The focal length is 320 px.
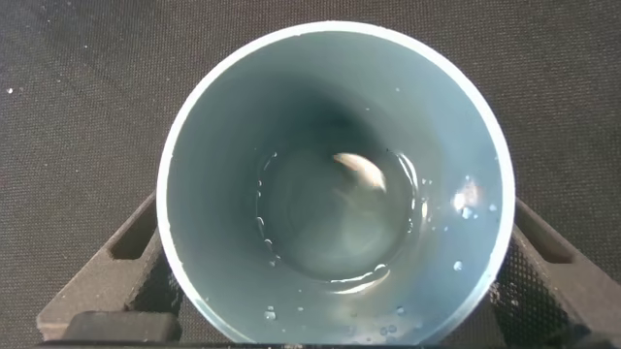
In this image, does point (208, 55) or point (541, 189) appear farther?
point (208, 55)

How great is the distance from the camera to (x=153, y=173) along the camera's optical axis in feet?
0.573

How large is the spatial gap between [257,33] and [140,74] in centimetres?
7.3

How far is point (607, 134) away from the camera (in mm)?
153

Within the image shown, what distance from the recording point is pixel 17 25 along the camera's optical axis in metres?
0.197

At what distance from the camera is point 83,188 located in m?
0.179

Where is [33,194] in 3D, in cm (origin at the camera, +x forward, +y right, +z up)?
(18.2, -16.0, -1.0)

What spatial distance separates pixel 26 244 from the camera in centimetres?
17.8

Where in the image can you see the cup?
[336,115]

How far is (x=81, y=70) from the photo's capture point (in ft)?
0.617

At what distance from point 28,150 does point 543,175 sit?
285 millimetres

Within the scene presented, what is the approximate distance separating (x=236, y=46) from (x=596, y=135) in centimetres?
19.2

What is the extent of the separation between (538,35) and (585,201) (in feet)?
0.284

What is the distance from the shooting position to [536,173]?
0.506 ft

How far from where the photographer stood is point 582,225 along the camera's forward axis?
15.0 centimetres

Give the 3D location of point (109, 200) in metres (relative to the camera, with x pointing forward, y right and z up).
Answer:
(0.176, -0.112, -0.012)
